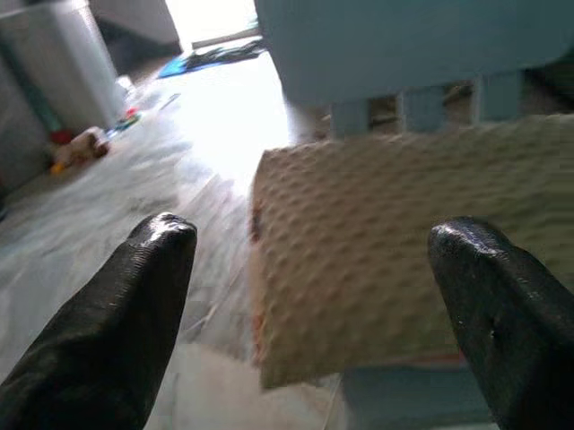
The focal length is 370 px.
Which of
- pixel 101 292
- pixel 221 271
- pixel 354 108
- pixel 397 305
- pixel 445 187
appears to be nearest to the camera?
pixel 101 292

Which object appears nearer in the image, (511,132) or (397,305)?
(397,305)

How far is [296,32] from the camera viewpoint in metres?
0.405

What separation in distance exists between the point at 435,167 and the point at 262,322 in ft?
0.758

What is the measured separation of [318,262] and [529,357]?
0.847ft

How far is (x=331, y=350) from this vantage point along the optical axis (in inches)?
11.35

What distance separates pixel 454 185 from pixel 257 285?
0.209 m

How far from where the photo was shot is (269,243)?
353mm

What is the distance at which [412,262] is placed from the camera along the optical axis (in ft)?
0.992

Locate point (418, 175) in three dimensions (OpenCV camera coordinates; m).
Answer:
(0.126, -0.040, 0.370)

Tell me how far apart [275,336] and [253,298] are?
0.172ft

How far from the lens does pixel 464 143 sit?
40.0 cm

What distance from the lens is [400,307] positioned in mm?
286

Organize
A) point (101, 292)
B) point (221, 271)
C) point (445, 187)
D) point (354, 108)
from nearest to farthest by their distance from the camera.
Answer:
point (101, 292) < point (445, 187) < point (354, 108) < point (221, 271)

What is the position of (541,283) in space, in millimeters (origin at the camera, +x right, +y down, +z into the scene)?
(45, 12, 66)

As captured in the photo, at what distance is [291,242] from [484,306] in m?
0.268

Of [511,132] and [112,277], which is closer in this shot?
[112,277]

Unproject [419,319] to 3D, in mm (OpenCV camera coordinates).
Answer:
(97, 81, 281)

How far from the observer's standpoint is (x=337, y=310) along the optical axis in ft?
0.963

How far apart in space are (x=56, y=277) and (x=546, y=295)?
1200 millimetres

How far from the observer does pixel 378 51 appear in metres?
0.414

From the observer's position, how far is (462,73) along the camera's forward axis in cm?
42.5

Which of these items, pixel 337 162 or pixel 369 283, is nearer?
pixel 369 283
